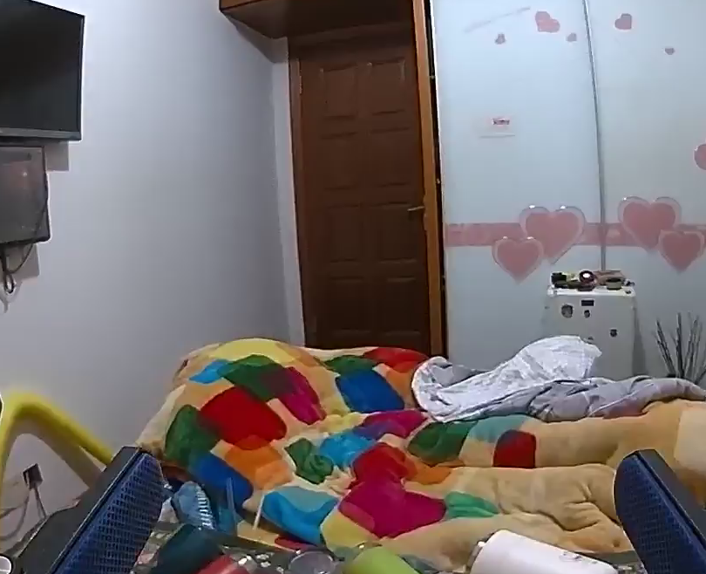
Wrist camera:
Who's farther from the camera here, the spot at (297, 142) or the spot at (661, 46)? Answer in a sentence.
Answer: The more distant is the spot at (297, 142).
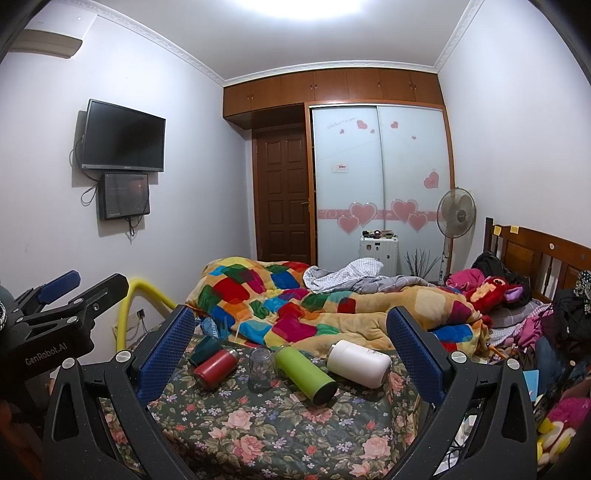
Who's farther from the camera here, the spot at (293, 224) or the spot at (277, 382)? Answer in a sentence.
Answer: The more distant is the spot at (293, 224).
